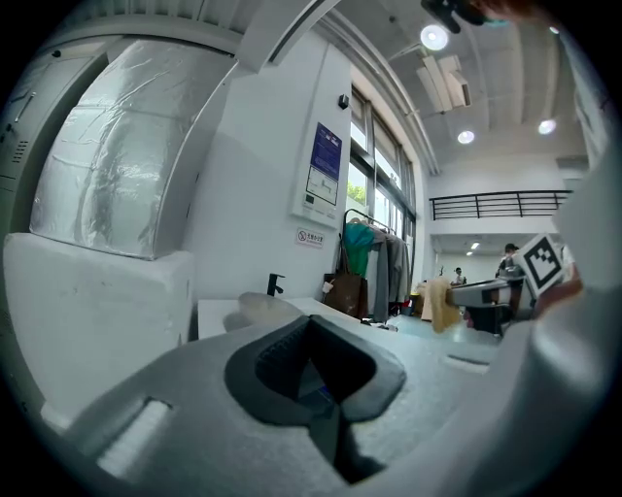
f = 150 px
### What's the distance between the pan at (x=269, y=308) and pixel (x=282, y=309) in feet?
0.2

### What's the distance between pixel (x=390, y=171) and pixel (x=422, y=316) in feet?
11.2

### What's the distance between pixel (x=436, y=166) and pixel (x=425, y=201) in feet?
5.9

